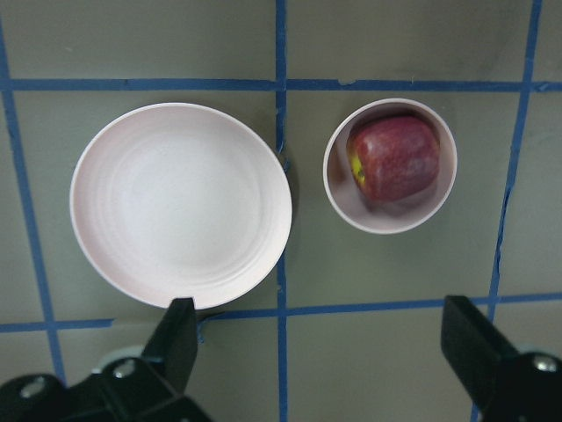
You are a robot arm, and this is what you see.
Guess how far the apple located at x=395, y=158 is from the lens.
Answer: 13.3 inches.
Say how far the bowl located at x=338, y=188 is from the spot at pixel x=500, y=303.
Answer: 10.0 inches.
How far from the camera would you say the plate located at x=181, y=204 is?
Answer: 15.6 inches.
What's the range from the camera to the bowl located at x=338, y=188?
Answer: 14.9 inches.
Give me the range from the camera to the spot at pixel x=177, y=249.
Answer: 16.1 inches.
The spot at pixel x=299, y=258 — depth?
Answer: 16.9 inches.
